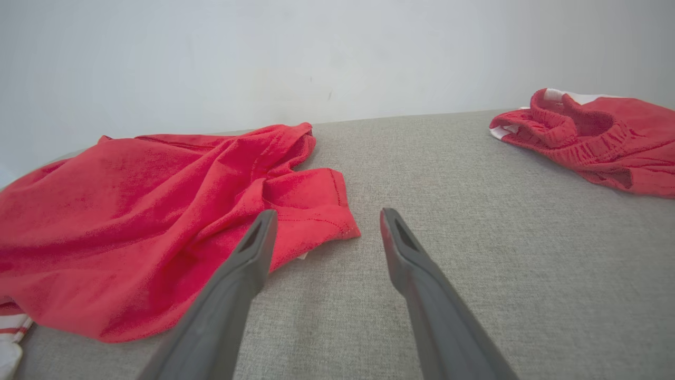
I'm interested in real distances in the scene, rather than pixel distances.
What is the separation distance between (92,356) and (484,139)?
38.2 cm

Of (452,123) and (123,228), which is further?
(452,123)

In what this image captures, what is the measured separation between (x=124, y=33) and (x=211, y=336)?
0.72 m

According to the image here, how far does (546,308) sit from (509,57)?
476 mm

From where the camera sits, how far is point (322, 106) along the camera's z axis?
1.776 ft

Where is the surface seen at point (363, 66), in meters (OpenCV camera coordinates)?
(0.046, -0.268, 0.486)

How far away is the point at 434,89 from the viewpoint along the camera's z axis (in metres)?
0.49

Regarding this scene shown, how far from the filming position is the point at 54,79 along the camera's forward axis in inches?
23.10

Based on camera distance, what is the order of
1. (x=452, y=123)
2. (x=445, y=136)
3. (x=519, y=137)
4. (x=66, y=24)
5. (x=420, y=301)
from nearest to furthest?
(x=420, y=301)
(x=519, y=137)
(x=445, y=136)
(x=452, y=123)
(x=66, y=24)

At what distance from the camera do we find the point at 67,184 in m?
0.22

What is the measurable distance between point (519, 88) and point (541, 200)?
38.7cm

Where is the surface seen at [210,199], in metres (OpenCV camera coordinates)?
(-0.100, -0.007, 0.199)

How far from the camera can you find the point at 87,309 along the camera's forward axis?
0.16m

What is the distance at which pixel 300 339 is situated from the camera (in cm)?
14.6

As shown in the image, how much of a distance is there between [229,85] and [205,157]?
389mm

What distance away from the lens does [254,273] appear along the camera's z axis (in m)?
0.09

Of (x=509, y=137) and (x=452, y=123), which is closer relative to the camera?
(x=509, y=137)

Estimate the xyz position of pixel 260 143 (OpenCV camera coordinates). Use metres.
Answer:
(-0.074, -0.062, 0.245)

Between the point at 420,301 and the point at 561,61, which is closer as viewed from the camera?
the point at 420,301

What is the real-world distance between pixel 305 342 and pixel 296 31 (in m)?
0.52

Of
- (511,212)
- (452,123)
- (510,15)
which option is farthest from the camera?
(510,15)

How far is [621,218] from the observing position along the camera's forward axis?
0.17 metres

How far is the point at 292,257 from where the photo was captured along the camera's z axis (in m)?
0.17
